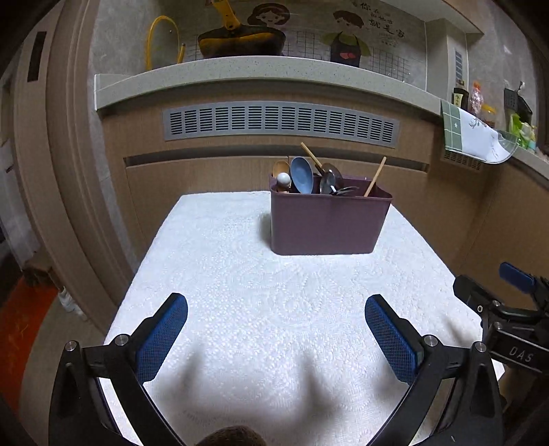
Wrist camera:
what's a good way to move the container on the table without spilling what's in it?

grip it firmly by its sides and keep it upright and level as you lift it slowly.

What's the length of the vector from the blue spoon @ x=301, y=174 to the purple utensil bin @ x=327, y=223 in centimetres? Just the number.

9.0

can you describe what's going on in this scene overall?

a table with a textured white covering sits in front of a curved wood-paneled counter, with a bin of spoons and other utensils near its far edge. cartoon figures decorate the wall above the counter, and black gripper fingers with blue pads reach in from the bottom of the view.

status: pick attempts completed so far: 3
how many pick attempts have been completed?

3 attempts

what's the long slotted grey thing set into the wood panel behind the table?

a vent grille

